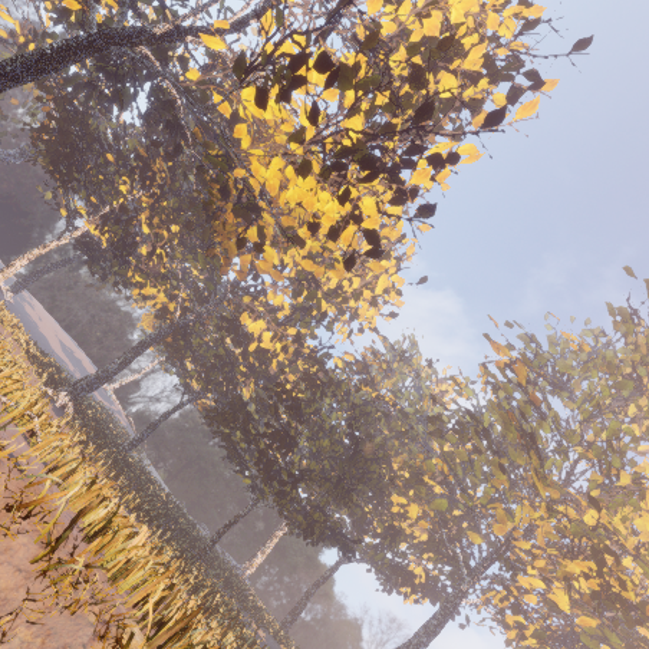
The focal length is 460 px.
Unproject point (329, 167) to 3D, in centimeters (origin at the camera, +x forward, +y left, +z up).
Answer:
(1732, -6, 556)

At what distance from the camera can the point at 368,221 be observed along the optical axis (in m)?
17.7

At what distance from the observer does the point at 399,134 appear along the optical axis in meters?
19.1

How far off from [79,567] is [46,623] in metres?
0.86

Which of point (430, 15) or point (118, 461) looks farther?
point (118, 461)

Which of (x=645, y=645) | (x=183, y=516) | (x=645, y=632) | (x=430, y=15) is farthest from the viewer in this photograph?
(x=183, y=516)

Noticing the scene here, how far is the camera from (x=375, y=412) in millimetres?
36710

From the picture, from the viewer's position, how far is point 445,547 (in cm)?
4408

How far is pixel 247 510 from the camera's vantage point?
31903 millimetres

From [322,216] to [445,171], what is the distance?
15.4 ft

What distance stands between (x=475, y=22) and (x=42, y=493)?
25665 mm

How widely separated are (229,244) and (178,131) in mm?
6771

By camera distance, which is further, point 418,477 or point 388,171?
point 418,477

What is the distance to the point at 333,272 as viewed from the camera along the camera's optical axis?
26.7 m

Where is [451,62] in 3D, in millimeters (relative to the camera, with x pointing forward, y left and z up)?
(26164, -6346, 13369)

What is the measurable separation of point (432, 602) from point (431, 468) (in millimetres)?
19973

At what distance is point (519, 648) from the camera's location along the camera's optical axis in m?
36.2

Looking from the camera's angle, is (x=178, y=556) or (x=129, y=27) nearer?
(x=129, y=27)

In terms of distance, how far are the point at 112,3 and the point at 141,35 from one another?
8.14 meters

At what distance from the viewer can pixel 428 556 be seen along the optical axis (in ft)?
140

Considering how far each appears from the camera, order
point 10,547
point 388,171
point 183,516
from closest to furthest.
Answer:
1. point 10,547
2. point 388,171
3. point 183,516

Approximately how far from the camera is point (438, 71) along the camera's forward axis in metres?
26.7

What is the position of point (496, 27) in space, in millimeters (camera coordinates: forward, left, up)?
(21326, -6919, 12134)
